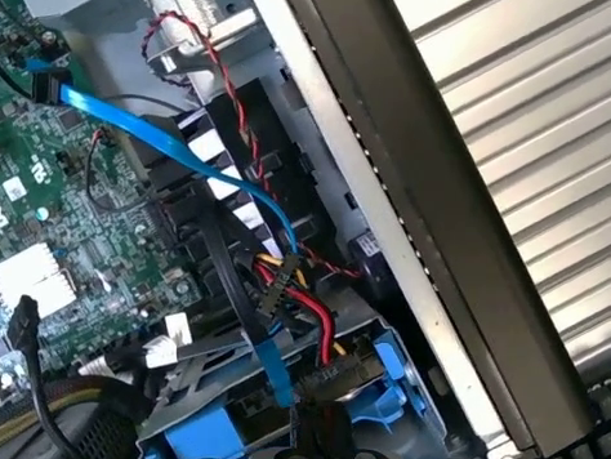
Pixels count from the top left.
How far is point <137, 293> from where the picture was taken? 33.2 cm.
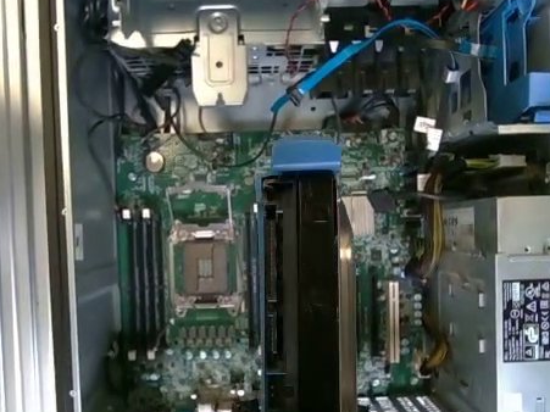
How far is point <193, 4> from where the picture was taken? 43.7 cm.
